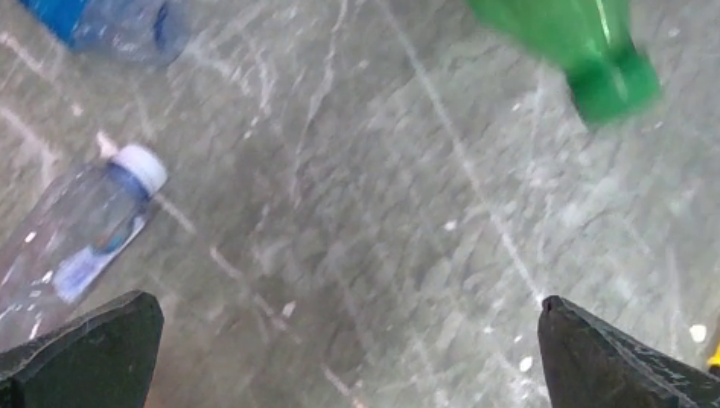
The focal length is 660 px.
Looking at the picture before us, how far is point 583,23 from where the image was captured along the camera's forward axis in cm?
21.5

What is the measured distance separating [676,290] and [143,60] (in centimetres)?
37.3

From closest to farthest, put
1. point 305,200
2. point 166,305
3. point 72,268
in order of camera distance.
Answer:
point 72,268
point 166,305
point 305,200

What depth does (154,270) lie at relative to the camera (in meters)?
0.400

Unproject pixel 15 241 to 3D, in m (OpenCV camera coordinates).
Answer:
(-0.190, 0.021, 0.365)

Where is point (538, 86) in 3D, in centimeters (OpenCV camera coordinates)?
(12.2, -8.0, 45.0)

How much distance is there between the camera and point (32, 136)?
437 millimetres

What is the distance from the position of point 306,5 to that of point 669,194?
28.0cm

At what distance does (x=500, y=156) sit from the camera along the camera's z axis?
1.408 ft

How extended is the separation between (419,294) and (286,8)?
22.9 centimetres

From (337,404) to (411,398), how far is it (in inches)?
1.67

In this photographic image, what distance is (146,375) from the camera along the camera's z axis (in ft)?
0.470

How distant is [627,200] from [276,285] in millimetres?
228

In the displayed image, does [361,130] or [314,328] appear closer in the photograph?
[314,328]

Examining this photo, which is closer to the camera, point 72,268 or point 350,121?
point 72,268

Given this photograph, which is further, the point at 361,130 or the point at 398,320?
the point at 361,130

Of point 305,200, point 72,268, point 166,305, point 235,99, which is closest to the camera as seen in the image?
point 72,268

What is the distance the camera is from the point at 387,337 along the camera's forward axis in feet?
1.257

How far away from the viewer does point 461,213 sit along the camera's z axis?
41.3cm

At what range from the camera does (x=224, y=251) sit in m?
0.404

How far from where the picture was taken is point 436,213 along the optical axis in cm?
41.3

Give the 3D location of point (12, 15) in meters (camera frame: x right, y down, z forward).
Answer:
(-0.247, -0.134, 0.476)

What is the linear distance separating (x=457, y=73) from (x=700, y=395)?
386 mm
